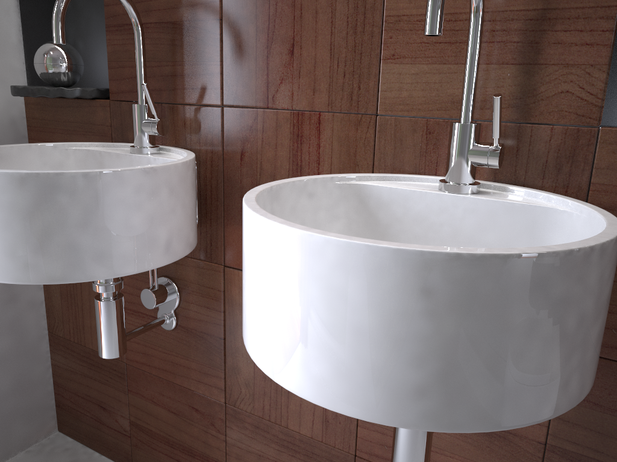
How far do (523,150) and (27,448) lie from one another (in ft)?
4.88

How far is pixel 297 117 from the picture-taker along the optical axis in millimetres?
928

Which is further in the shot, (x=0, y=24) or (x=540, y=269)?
(x=0, y=24)

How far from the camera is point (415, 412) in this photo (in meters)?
0.47

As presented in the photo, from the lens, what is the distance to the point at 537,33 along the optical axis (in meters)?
0.71

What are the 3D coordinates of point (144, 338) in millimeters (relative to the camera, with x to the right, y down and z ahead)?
(-389, 256, 1265)

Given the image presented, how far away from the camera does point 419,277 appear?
44 centimetres

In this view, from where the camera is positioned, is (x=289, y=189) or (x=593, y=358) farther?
(x=289, y=189)

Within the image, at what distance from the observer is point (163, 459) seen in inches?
52.2

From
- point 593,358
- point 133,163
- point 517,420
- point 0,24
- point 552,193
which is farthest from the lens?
point 0,24

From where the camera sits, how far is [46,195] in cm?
75

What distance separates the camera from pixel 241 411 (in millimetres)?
1149

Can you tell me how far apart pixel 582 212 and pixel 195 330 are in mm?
820

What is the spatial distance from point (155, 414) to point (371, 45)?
996 millimetres

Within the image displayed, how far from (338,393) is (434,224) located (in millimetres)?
345

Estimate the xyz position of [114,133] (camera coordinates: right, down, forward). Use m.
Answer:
(-0.43, -0.21, 1.18)

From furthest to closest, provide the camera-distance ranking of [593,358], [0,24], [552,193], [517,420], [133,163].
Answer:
[0,24], [133,163], [552,193], [593,358], [517,420]

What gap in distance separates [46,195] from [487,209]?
23.9 inches

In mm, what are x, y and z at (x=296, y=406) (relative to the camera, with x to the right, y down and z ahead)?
(-25, 352, 1066)

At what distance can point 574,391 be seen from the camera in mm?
504

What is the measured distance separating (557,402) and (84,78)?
130 centimetres

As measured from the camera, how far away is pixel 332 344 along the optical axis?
0.48 metres

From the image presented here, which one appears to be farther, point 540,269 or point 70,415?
point 70,415
